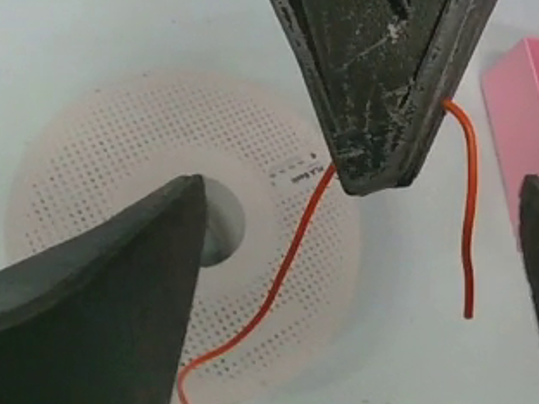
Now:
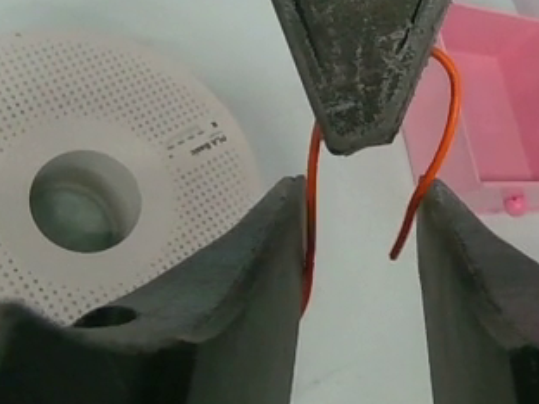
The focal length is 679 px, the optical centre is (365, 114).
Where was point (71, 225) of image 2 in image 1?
hidden
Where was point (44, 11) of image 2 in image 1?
[168, 55]
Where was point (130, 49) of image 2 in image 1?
[239, 87]
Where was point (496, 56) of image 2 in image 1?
out of view
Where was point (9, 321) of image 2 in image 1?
on the gripper
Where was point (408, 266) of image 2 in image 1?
[503, 300]
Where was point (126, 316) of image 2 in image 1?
on the gripper
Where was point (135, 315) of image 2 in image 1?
on the gripper
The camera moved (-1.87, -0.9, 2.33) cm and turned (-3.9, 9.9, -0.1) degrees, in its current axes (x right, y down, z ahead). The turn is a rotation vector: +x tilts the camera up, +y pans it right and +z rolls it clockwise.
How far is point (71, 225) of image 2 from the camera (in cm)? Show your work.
In image 1: hidden, so can't triangulate
Depth by eye ≈ 36.9 cm
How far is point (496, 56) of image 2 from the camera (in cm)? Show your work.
In image 1: out of view, so can't triangulate
Depth by eye ≈ 67.3 cm
